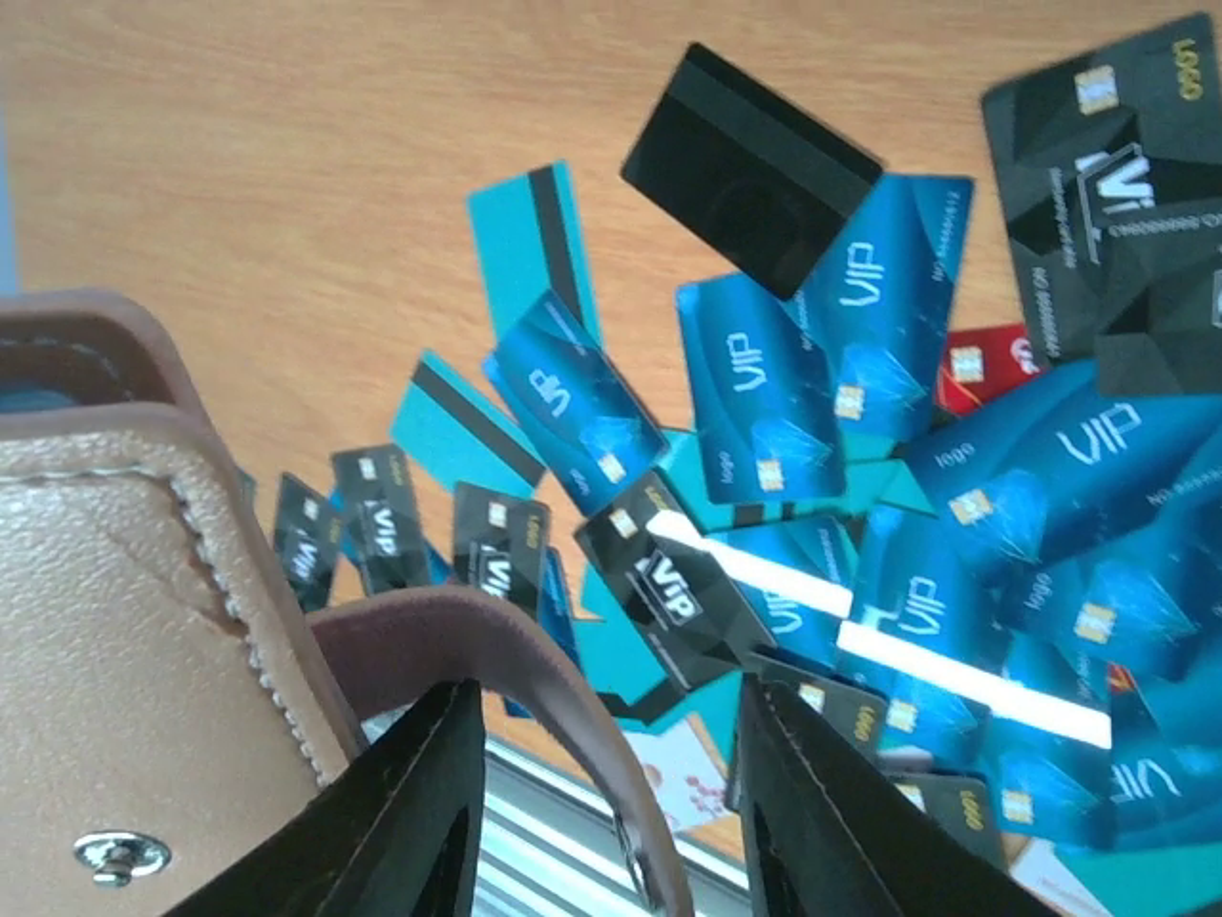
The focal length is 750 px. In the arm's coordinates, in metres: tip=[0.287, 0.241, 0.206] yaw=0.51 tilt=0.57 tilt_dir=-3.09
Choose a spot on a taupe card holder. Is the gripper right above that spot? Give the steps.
Taupe card holder: at (180, 707)
Where the gripper would land: (610, 719)
Offset right in the picture ≈ -0.017 m
Offset up in the picture ≈ 0.019 m
Picture right, in the arm's axes = (cos(yaw), sin(yaw)) = (cos(0.51), sin(0.51)) = (0.873, 0.488)
Picture up, in the arm's axes = (-sin(yaw), cos(yaw)) = (-0.488, 0.873)
Move = offset right × picture right + offset up × picture up = -0.017 × (0.873, 0.488) + 0.019 × (-0.488, 0.873) = (-0.024, 0.008) m
New position = tip + move = (0.287, 0.241) + (-0.024, 0.008) = (0.263, 0.249) m
Length of the move = √((-0.024)² + 0.008²) = 0.025 m
Lined up (within 0.02 m)? 0.025 ≥ 0.02, so no
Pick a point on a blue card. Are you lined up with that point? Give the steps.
Blue card: at (592, 430)
Where the gripper would land: (610, 719)
Offset right in the picture ≈ -0.120 m
Offset up in the picture ≈ -0.004 m
Picture right, in the arm's axes = (cos(yaw), sin(yaw)) = (cos(0.51), sin(0.51)) = (0.873, 0.488)
Picture up, in the arm's axes = (-sin(yaw), cos(yaw)) = (-0.488, 0.873)
Move = offset right × picture right + offset up × picture up = -0.120 × (0.873, 0.488) + (-0.004) × (-0.488, 0.873) = (-0.103, -0.062) m
New position = tip + move = (0.287, 0.241) + (-0.103, -0.062) = (0.184, 0.179) m
Length of the move = √((-0.103)² + (-0.062)²) = 0.120 m
Lined up (within 0.02 m)? 0.120 ≥ 0.02, so no
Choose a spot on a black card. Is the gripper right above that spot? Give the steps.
Black card: at (766, 182)
Where the gripper would land: (610, 719)
Offset right in the picture ≈ -0.048 m (measured in the arm's xy plane; from this camera angle, the point appears right of the landing spot)
Offset up in the picture ≈ 0.091 m
Picture right, in the arm's axes = (cos(yaw), sin(yaw)) = (cos(0.51), sin(0.51)) = (0.873, 0.488)
Picture up, in the arm's axes = (-sin(yaw), cos(yaw)) = (-0.488, 0.873)
Move = offset right × picture right + offset up × picture up = -0.048 × (0.873, 0.488) + 0.091 × (-0.488, 0.873) = (-0.086, 0.056) m
New position = tip + move = (0.287, 0.241) + (-0.086, 0.056) = (0.201, 0.297) m
Length of the move = √((-0.086)² + 0.056²) = 0.103 m
Lined up (within 0.02 m)? 0.103 ≥ 0.02, so no
